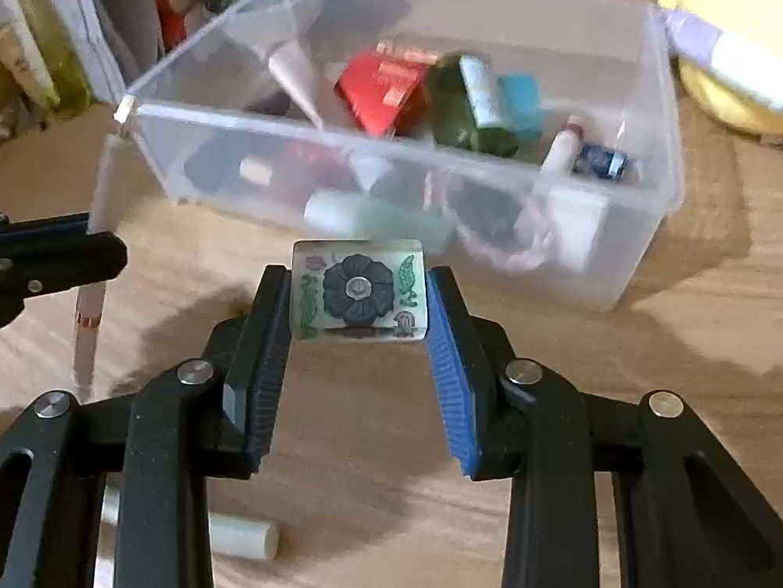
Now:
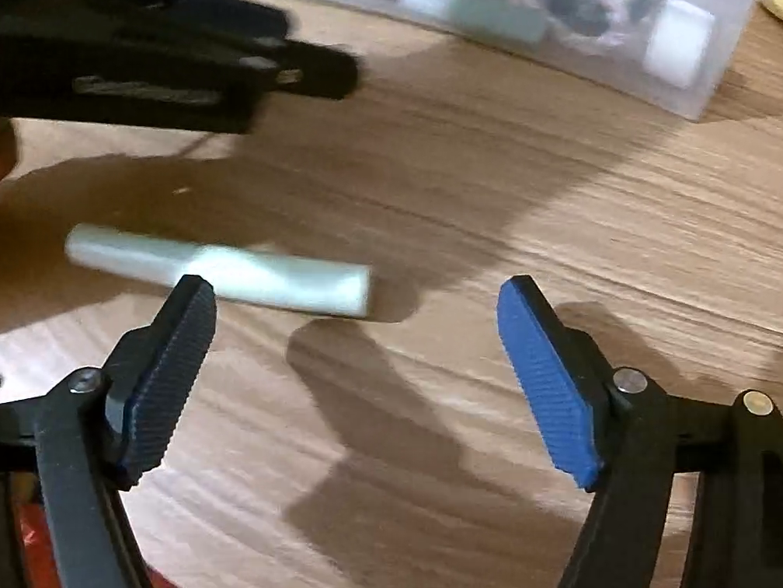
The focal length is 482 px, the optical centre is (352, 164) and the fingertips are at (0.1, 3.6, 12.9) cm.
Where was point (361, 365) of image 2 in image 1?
out of view
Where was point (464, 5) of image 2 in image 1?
[366, 218]
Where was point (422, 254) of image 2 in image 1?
[325, 502]
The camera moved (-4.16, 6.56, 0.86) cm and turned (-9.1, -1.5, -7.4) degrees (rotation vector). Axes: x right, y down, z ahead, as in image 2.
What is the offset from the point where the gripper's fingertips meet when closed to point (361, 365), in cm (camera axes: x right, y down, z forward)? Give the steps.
Match in image 1: out of view, so can't triangulate
Depth by eye ≈ 12.7 cm
Right of the camera ≈ 0.2 cm
Down from the camera ≈ 5.7 cm
Offset = (right, down, depth) - fingertips = (0.2, 5.7, 12.7) - (0.1, 3.6, 12.9) = (0.1, 2.1, -0.2) cm
Between the fingers? no
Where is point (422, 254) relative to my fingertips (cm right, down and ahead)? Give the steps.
Match in image 1: (325, 502)
Lens distortion: too large to triangulate
Depth by eye ≈ 15.0 cm
Right of the camera = (x - centre x) × depth / focal length = (422 - 352) × 15.0 / 482 = 2.2 cm
Down from the camera = (y - centre y) × depth / focal length = (254 - 164) × 15.0 / 482 = 2.8 cm
Offset = (right, down, depth) - fingertips = (2.2, 2.8, 15.0) - (0.1, 3.6, 12.9) = (2.1, -0.8, 2.1) cm
Between the fingers? no
